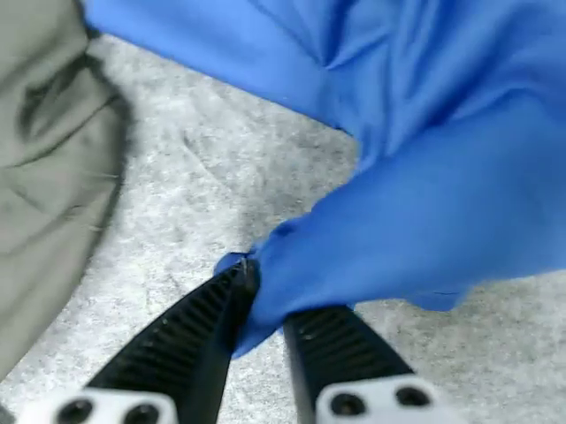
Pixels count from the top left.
Q1. Can you see whether point column 261, row 142 or point column 494, row 293 is farther from the camera?
A1. point column 494, row 293

Q2. which one closer to camera, point column 309, row 208 or point column 445, row 350?
A2. point column 309, row 208

Q3. what is distance of point column 343, row 160 to the camera
A3. 17.3 cm

Q4. What's the distance from my viewpoint to point column 224, row 94?
A4. 16.5 cm

Q5. how far away is point column 314, row 125 from the camera in this shot
A5. 16.8 cm

